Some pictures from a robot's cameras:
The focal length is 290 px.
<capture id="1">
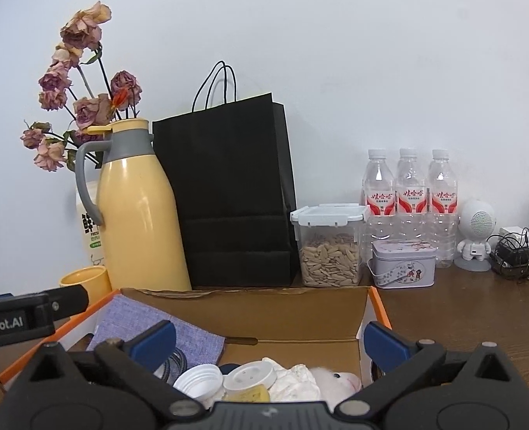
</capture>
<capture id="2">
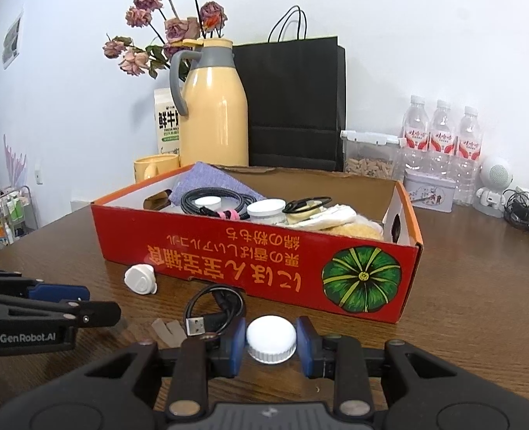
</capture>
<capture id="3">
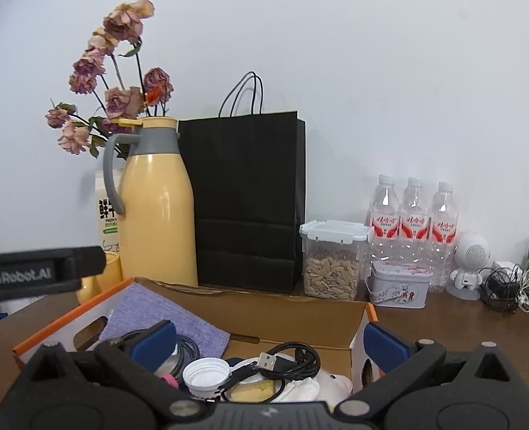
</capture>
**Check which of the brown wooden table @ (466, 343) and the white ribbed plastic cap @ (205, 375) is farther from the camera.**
brown wooden table

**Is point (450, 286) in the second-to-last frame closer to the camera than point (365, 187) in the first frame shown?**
yes

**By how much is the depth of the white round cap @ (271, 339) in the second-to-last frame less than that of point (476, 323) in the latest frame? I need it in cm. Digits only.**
25.4

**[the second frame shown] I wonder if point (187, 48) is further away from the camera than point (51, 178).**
no

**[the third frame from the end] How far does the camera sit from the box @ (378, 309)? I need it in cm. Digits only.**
23.9

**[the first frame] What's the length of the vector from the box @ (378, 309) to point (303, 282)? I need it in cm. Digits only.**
25.0

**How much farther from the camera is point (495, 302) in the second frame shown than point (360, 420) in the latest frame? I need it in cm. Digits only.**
17.3

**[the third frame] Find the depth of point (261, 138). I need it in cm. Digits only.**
51.0

